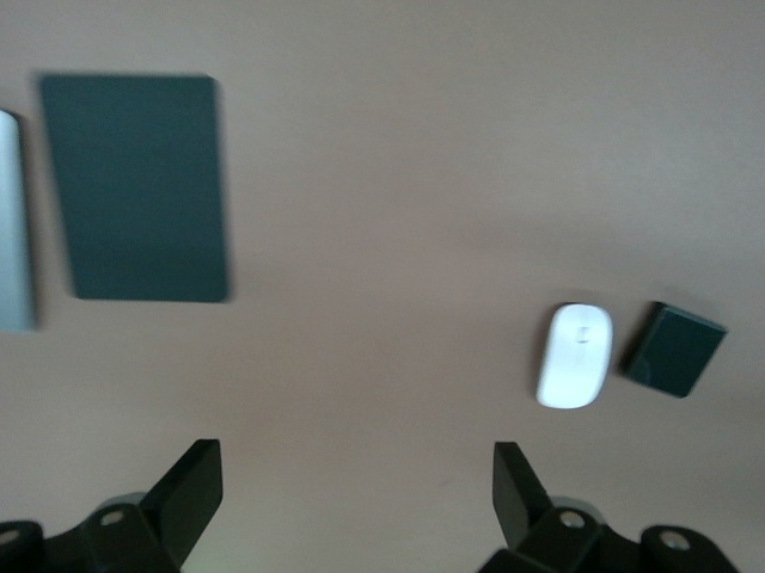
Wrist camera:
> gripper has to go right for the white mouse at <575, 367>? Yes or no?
yes
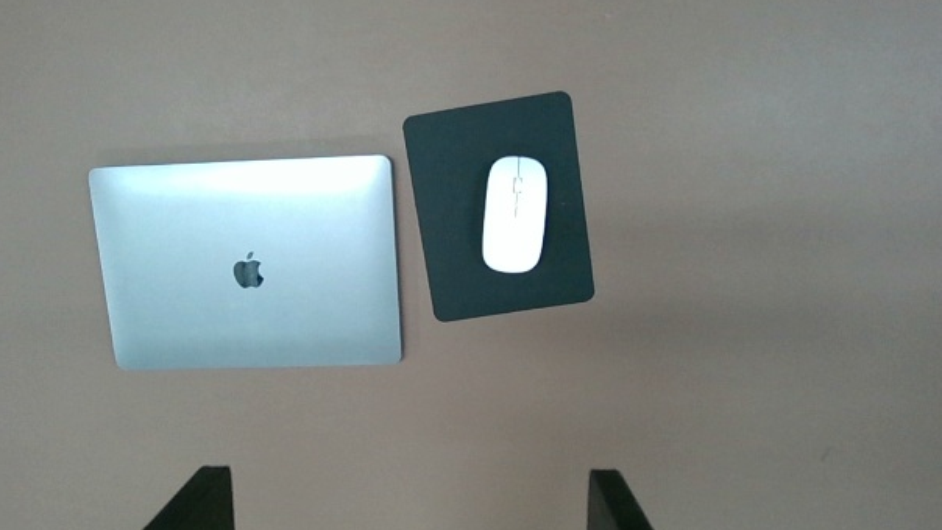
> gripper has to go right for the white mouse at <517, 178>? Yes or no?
yes
